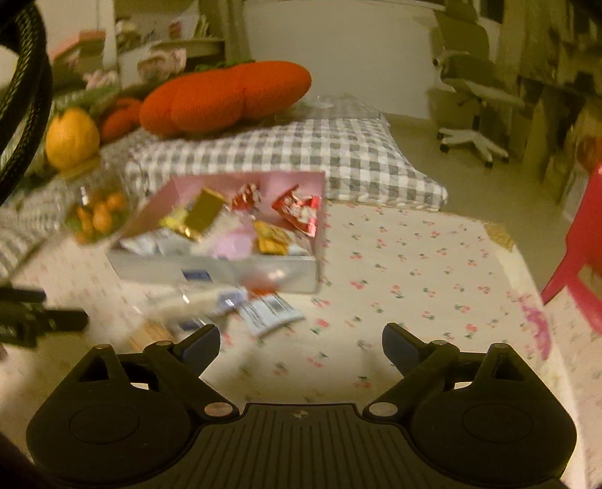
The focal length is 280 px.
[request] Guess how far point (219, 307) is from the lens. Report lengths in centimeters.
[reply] 23
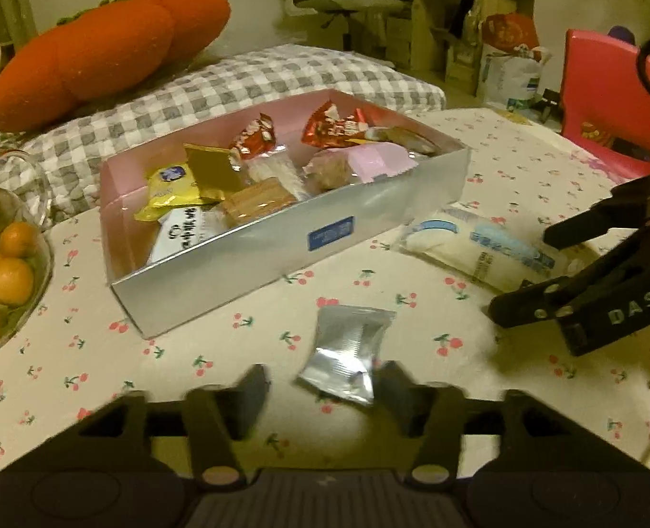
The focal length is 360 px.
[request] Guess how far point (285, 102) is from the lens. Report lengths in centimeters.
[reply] 35
